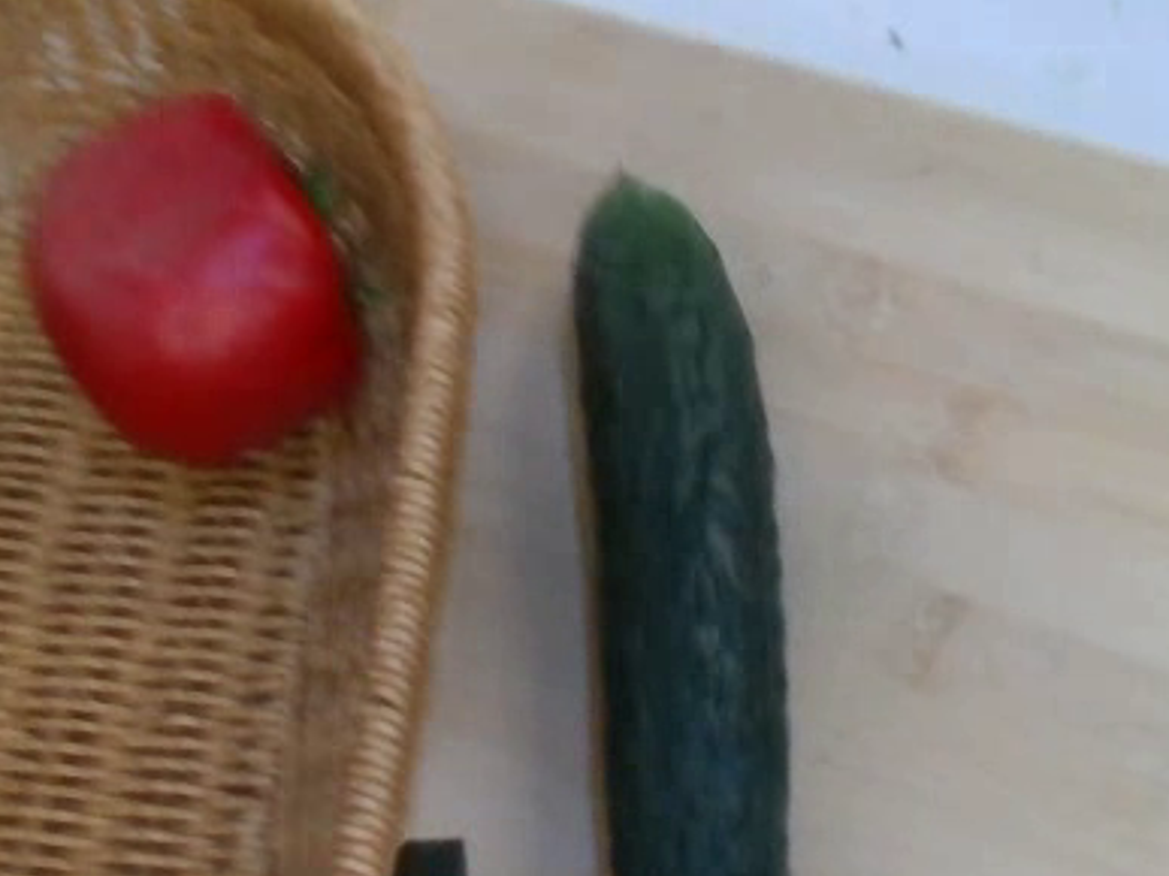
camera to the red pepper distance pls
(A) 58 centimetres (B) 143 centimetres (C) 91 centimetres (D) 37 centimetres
D

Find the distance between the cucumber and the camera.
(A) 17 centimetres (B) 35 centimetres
B

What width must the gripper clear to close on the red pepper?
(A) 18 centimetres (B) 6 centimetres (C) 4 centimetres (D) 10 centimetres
B

